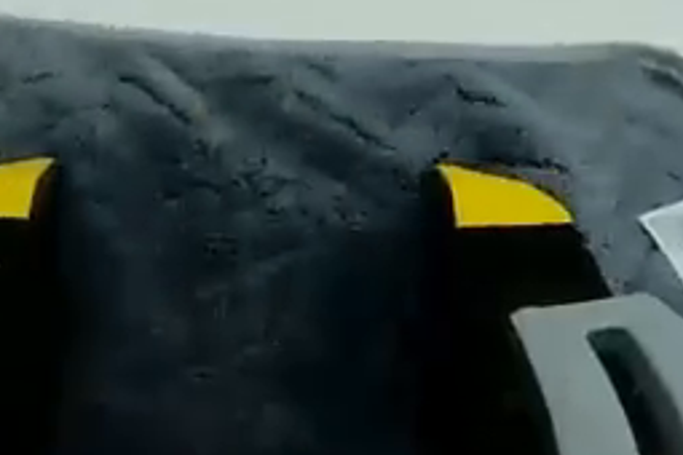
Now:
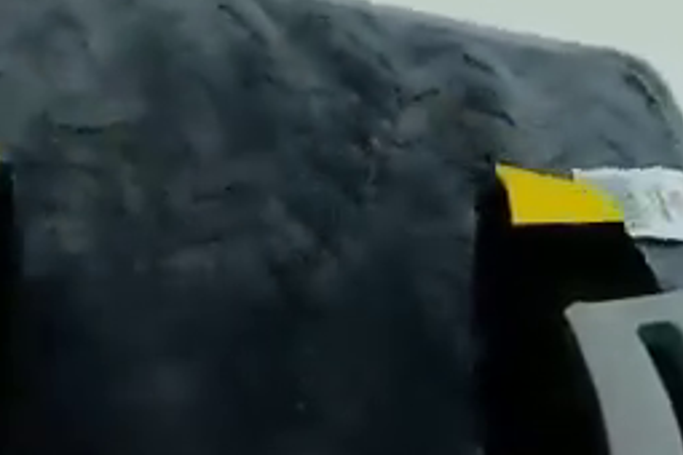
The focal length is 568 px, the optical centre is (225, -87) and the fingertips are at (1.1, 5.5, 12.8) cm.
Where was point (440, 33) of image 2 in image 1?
[411, 66]
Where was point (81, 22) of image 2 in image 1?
out of view
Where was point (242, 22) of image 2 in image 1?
[156, 97]
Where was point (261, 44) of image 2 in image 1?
[185, 124]
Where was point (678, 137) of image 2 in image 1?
out of view
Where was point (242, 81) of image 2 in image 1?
[161, 178]
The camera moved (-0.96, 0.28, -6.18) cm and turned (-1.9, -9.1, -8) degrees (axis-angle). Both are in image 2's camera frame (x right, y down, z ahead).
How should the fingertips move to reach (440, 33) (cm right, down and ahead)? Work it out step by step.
In image 1: (411, 66)
Lens distortion: too large to triangulate
Depth: about 21.0 cm
Right of the camera: about 8.5 cm
Down from the camera: about 4.7 cm
Offset = (right, down, depth) - fingertips = (8.5, 4.7, 21.0) - (1.1, 5.5, 12.8) = (7.4, -0.8, 8.2) cm
Between the fingers? no
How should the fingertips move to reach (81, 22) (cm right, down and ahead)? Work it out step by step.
In image 1: out of view, so can't triangulate
Depth: about 20.4 cm
Right of the camera: about -5.4 cm
Down from the camera: about 4.1 cm
Offset = (right, down, depth) - fingertips = (-5.4, 4.1, 20.4) - (1.1, 5.5, 12.8) = (-6.5, -1.4, 7.6) cm
Between the fingers? no
